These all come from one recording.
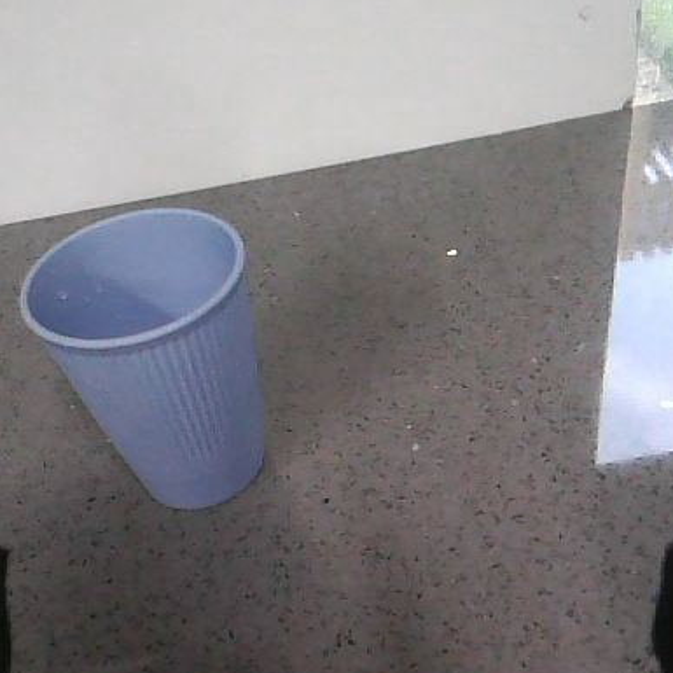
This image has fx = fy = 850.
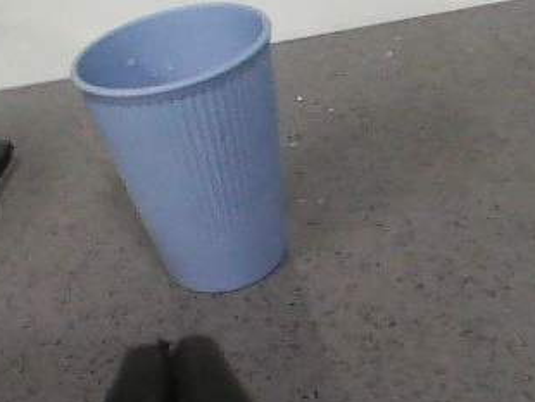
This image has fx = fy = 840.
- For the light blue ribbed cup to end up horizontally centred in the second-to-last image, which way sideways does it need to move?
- right
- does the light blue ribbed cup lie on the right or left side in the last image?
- left
